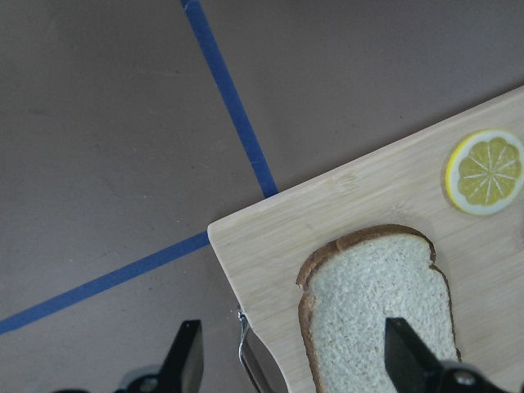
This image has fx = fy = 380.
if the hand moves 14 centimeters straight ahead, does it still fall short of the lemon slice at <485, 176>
no
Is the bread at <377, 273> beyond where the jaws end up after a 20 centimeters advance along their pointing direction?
no
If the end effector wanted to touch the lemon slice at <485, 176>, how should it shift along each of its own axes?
right 13.5 centimeters / up 6.0 centimeters / forward 10.0 centimeters
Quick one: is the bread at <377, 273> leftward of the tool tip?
no
